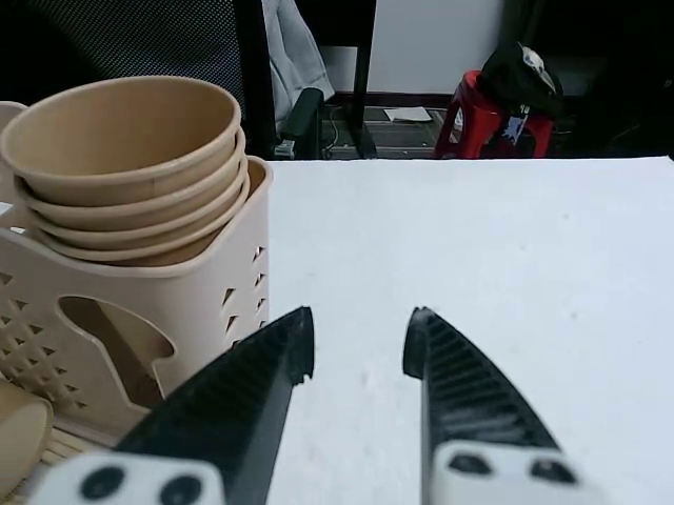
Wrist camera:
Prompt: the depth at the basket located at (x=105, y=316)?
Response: 18.0 centimeters

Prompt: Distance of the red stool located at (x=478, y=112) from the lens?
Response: 136.5 centimeters

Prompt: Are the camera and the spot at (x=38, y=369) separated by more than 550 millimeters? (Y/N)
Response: N

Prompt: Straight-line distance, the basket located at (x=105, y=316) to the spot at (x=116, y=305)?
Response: 2.4 centimeters

